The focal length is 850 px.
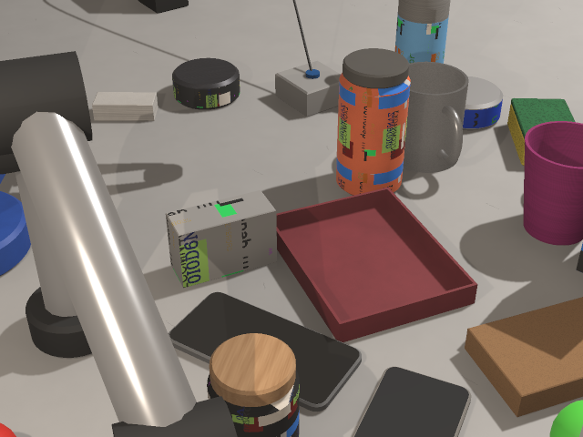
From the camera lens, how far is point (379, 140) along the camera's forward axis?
85.9cm

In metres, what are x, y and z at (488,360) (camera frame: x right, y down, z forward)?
(0.159, 0.114, 0.684)

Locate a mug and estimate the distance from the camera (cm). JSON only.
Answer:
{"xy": [434, 116], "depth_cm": 90.8}

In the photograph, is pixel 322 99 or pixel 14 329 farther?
pixel 322 99

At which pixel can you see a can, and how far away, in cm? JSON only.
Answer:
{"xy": [206, 84], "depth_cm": 105.1}

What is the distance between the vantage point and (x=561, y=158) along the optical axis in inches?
33.87

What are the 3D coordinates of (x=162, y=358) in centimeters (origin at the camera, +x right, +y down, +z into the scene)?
(-7.3, 7.9, 48.3)

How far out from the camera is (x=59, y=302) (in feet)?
2.280

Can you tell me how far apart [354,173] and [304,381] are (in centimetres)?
27.9

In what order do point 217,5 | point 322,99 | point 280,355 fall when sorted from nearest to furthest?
point 280,355, point 322,99, point 217,5

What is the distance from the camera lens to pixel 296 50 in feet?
3.988

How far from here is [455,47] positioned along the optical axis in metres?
1.224

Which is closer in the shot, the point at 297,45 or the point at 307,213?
the point at 307,213

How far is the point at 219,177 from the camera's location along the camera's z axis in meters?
0.941

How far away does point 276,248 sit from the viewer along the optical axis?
0.809 metres

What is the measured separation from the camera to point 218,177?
941mm

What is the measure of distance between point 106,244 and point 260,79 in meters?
0.676

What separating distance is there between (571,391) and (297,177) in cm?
39.4

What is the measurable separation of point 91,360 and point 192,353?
8.4cm

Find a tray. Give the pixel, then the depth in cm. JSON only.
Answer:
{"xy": [370, 264], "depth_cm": 81.1}
